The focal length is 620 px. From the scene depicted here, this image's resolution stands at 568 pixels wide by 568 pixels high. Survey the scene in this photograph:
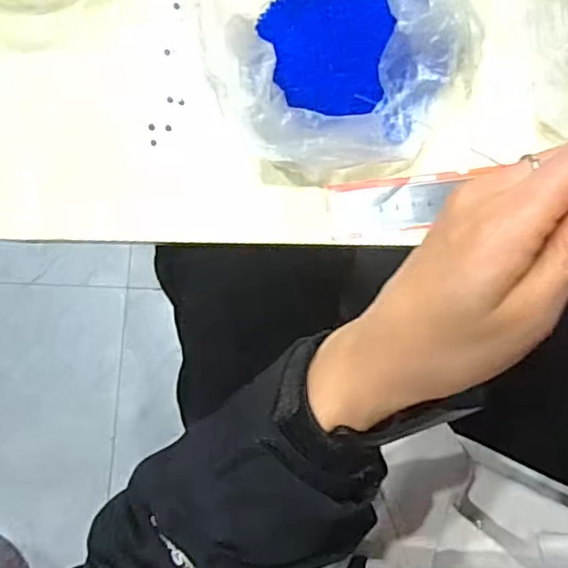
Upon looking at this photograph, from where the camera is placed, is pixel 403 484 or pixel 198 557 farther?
pixel 403 484

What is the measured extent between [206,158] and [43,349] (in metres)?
0.65

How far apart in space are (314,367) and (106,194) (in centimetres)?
20.6

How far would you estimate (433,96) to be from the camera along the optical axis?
0.36m

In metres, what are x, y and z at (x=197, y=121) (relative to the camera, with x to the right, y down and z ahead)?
(-0.056, -0.107, 0.403)

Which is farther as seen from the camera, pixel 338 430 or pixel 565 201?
pixel 338 430

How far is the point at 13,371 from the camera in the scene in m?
0.95

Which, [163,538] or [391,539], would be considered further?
[391,539]

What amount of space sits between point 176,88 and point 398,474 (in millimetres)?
296

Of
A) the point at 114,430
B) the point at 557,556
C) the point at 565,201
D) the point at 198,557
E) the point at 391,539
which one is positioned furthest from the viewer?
the point at 114,430

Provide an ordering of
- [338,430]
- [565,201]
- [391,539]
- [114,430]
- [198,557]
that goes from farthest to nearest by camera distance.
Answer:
1. [114,430]
2. [391,539]
3. [198,557]
4. [338,430]
5. [565,201]

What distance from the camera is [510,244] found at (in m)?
0.20

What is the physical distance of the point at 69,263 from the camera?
93.0 cm

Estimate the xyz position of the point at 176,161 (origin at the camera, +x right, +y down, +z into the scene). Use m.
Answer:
(-0.069, -0.081, 0.404)

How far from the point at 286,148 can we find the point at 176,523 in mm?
195

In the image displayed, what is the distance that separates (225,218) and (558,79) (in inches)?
8.59

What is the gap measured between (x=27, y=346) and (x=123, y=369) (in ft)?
0.52

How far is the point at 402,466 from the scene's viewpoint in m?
0.42

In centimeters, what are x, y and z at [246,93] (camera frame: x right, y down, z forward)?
(-1.9, -10.2, 32.6)

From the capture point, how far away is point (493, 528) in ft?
1.26

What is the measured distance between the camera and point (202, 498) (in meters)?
0.28

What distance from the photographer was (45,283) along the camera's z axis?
93.6 centimetres

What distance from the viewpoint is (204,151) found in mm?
402
